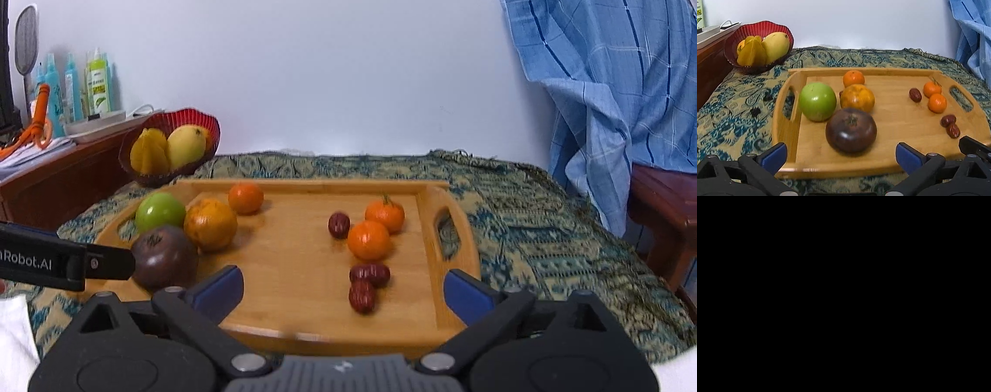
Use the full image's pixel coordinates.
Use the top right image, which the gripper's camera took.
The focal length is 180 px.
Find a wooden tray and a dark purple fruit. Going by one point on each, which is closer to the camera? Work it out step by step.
Wooden tray: pixel (885, 145), depth ≈ 24.2 cm
Dark purple fruit: pixel (851, 130), depth ≈ 20.8 cm
Compare the depths: 20.8 < 24.2
Answer: dark purple fruit
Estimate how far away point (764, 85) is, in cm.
37.4
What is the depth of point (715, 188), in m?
0.05
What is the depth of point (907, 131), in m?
0.27
